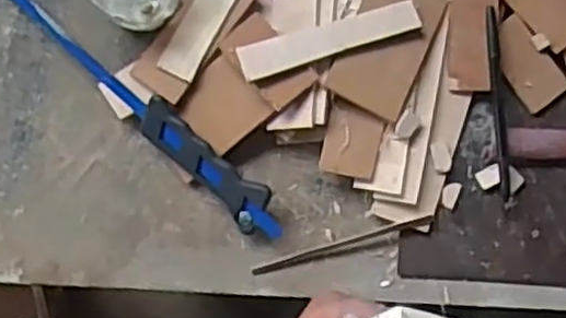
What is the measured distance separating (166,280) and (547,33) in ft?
1.143

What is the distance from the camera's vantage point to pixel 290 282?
61.1cm

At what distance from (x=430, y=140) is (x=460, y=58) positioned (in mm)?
68

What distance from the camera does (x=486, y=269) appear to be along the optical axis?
0.598 meters

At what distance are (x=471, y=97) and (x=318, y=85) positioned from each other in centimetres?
12.2

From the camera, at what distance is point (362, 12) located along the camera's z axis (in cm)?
60.2

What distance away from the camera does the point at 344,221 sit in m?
0.613

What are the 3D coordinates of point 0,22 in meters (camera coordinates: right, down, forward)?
(-0.224, -0.110, 0.645)

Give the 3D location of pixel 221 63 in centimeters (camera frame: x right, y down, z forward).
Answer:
(-4.6, -7.2, 60.3)

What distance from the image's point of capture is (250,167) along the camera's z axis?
62.4 centimetres

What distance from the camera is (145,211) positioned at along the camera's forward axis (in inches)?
24.65

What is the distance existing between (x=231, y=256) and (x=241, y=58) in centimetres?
15.2

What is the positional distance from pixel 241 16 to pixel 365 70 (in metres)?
0.104

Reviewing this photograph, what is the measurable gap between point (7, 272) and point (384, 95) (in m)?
0.318

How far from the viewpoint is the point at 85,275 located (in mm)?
623

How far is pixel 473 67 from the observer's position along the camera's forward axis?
0.599 m

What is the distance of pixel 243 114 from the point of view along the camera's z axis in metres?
0.601

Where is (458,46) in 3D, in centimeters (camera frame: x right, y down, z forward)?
(13.5, -8.7, 59.9)
